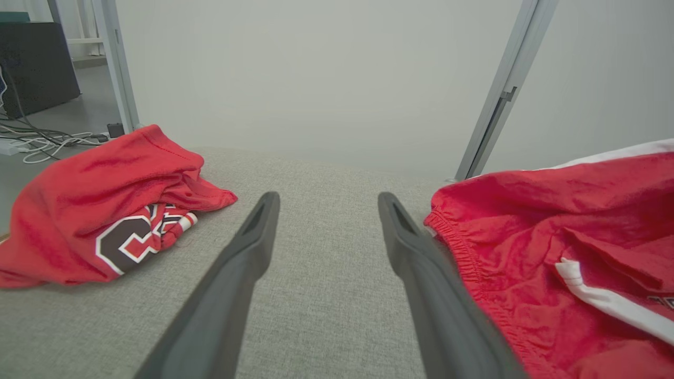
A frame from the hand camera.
[request] What distance separates the point at (492, 211) from the camera?
1. 20.4 in
2. 11.0 in
[reply] 2.
[request] Is it the point at (192, 183) or the point at (447, 303) that's closer to the camera?
1. the point at (447, 303)
2. the point at (192, 183)
[reply] 1.
[request] In this picture, how far from the camera is the point at (96, 358)?
1. 0.6 in
2. 1.3 in
3. 2.9 in
4. 6.1 in
[reply] 4.
[request] does the point at (450, 282) exceed 2 in in distance from the camera
1. No
2. Yes
[reply] 2.
